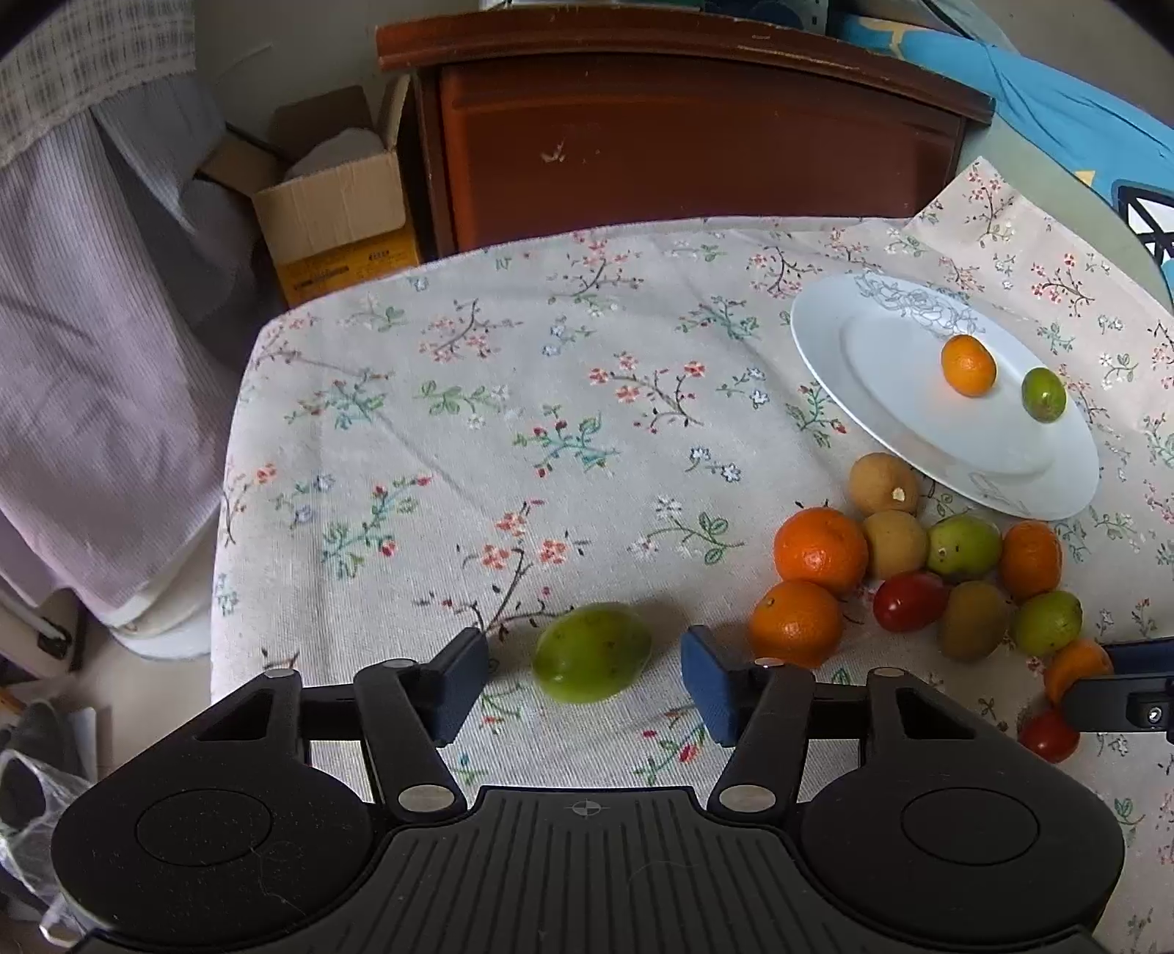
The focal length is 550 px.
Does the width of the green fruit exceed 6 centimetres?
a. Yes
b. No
b. No
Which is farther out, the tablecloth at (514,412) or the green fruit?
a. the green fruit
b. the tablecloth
b. the tablecloth
